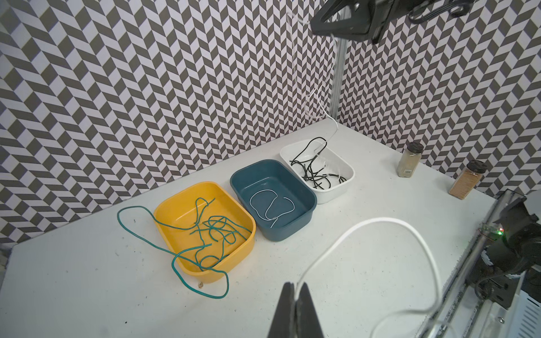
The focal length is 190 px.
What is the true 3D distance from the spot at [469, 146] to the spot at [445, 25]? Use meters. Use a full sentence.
The distance of the spot at [469, 146] from the spot at [445, 25] is about 0.341 meters.
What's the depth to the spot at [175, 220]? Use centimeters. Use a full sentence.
The camera sees the spot at [175, 220] at a depth of 51.1 centimeters.
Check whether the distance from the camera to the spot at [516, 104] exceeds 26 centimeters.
Yep
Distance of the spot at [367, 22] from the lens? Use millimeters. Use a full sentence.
In camera coordinates, the spot at [367, 22] has a depth of 248 millimeters.
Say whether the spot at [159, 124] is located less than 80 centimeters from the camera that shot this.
Yep
